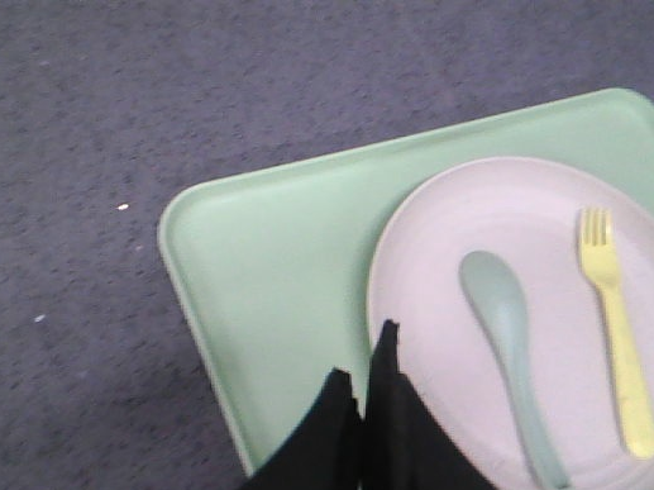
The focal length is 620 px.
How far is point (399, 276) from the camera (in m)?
0.356
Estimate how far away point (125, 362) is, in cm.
31.5
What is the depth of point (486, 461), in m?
0.340
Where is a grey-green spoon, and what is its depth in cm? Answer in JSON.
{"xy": [490, 284], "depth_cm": 36.8}
